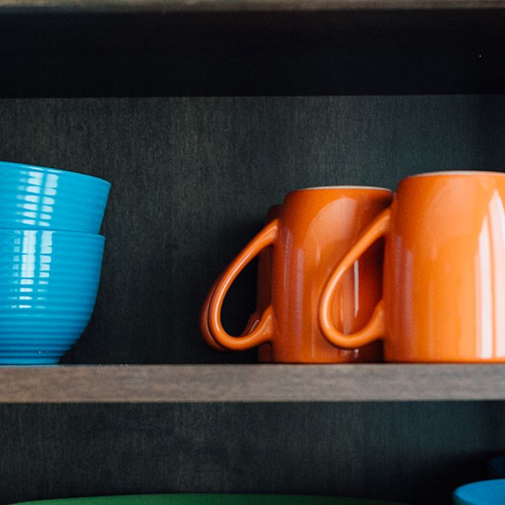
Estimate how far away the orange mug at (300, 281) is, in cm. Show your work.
Edges: (205, 298), (379, 298)
Physical size: about 13.0 cm
Size in pixels = 379 - 205 = 174 px
Focal length: about 1070 px
Depth = focal length * physical size / size in pixels = 1070 * 13.0 / 174 = 79.9 cm
